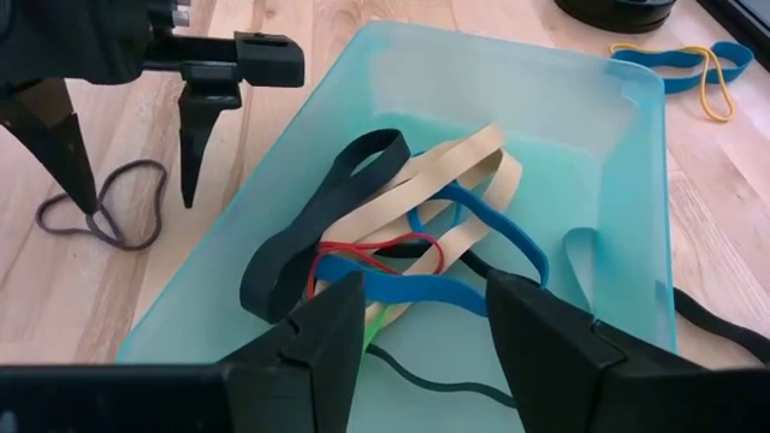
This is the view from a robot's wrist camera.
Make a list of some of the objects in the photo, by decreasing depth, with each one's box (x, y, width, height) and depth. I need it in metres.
- blue rubber band: [611, 41, 143, 53]; 0.374 m
- teal plastic bin: [118, 22, 557, 411]; 0.281 m
- blue rubber band: [407, 180, 55, 53]; 0.230 m
- beige rubber band: [322, 125, 200, 201]; 0.230 m
- black rubber band: [375, 244, 395, 123]; 0.226 m
- red rubber band: [307, 232, 138, 67]; 0.201 m
- black rubber band: [366, 344, 150, 65]; 0.198 m
- blue rubber band: [315, 183, 234, 135]; 0.188 m
- black rubber band: [239, 129, 171, 195]; 0.181 m

